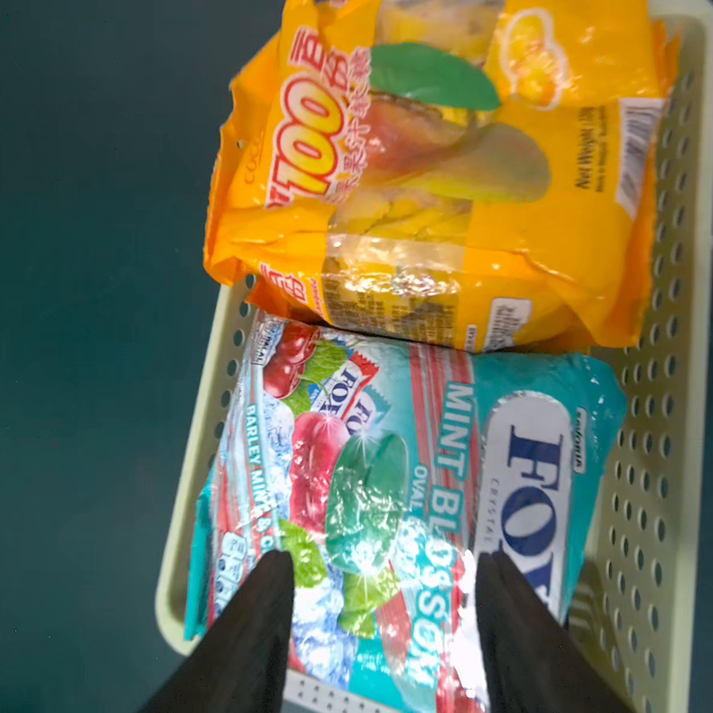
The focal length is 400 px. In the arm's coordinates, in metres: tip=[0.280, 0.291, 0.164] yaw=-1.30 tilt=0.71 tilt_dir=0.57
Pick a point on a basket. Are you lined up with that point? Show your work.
Basket: at (658, 432)
Spot straight below the gripper: (411, 532)
Error right in the image ~ 0.099 m
Error up in the image ~ 0.035 m
Image right, in the arm's axes = (cos(yaw), sin(yaw)) = (cos(-1.30), sin(-1.30)) = (0.267, -0.964)
Image up, in the arm's axes = (-sin(yaw), cos(yaw)) = (0.964, 0.267)
Move = error right * image right + error up * image up = 0.099 * (0.267, -0.964) + 0.035 * (0.964, 0.267) = (0.060, -0.086) m
Goal = tip + move = (0.280, 0.291) + (0.060, -0.086) = (0.340, 0.205) m
Length of the move = sqrt(0.060**2 + (-0.086)**2) = 0.105 m
Lined up (within 0.02 m)? 0.105 >= 0.02, so no
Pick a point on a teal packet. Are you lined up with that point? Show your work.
Teal packet: at (379, 457)
Spot straight below the gripper: (411, 532)
Error right in the image ~ -0.011 m
Error up in the image ~ 0.025 m
Image right, in the arm's axes = (cos(yaw), sin(yaw)) = (cos(-1.30), sin(-1.30)) = (0.267, -0.964)
Image up, in the arm's axes = (-sin(yaw), cos(yaw)) = (0.964, 0.267)
Move = error right * image right + error up * image up = -0.011 * (0.267, -0.964) + 0.025 * (0.964, 0.267) = (0.021, 0.017) m
Goal = tip + move = (0.280, 0.291) + (0.021, 0.017) = (0.301, 0.308) m
Length of the move = sqrt(0.021**2 + 0.017**2) = 0.027 m
Lined up (within 0.02 m)? 0.027 >= 0.02, so no
